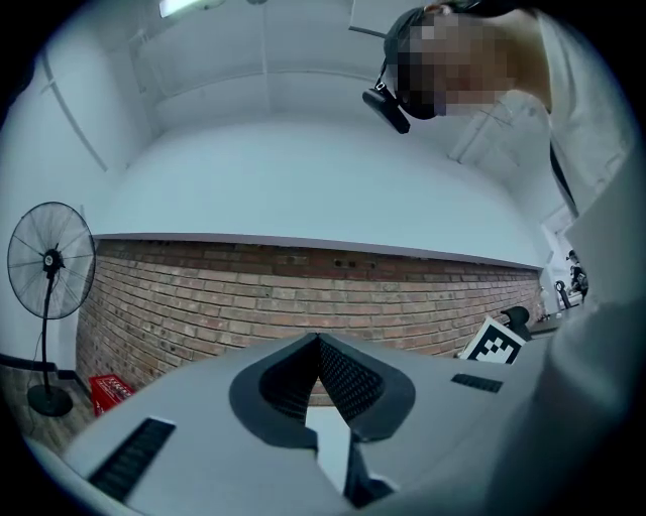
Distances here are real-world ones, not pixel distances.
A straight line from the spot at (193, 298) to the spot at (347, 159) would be 1362 millimetres long.
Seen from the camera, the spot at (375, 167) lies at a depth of 1020 millimetres.
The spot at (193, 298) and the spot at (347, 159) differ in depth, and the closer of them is the spot at (193, 298).
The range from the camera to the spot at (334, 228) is 749 millimetres.
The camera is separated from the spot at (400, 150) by 1216 millimetres.
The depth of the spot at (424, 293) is 809 millimetres.
